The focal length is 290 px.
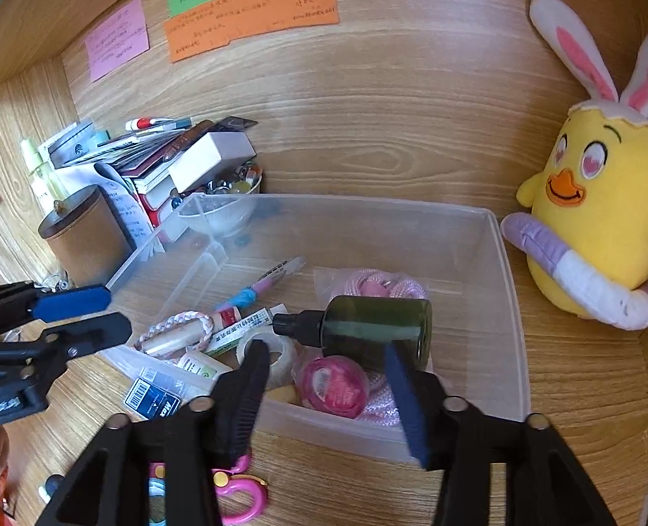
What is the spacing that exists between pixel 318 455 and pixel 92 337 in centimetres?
14.3

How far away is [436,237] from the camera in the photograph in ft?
0.686

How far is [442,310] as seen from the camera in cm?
21.6

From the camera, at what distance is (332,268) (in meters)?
0.233

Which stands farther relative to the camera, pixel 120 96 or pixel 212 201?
pixel 120 96

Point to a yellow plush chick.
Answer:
[607,208]

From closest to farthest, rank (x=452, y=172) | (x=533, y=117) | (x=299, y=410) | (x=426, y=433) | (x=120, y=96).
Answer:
(x=426, y=433)
(x=299, y=410)
(x=533, y=117)
(x=452, y=172)
(x=120, y=96)

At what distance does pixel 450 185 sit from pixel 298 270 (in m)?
0.186

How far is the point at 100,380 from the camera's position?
0.641 feet

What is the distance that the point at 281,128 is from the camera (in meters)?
0.301

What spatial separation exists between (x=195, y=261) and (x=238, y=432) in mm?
223

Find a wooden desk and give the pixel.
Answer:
[583,389]

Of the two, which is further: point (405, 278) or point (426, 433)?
point (405, 278)

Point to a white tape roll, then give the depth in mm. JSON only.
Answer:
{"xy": [284, 357], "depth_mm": 172}

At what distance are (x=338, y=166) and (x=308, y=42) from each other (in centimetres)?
14.4

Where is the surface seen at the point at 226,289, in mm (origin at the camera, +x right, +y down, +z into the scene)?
(-90, 24, 261)

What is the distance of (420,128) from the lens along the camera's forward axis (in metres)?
0.260

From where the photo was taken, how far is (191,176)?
0.278 metres

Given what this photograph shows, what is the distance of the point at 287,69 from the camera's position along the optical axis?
25.3cm

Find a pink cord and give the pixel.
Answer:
(379, 286)

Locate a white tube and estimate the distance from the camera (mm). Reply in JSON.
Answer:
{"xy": [241, 334], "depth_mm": 201}

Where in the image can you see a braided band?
(173, 323)

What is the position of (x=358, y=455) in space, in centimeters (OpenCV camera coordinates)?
(2.1, 11.3, 14.5)
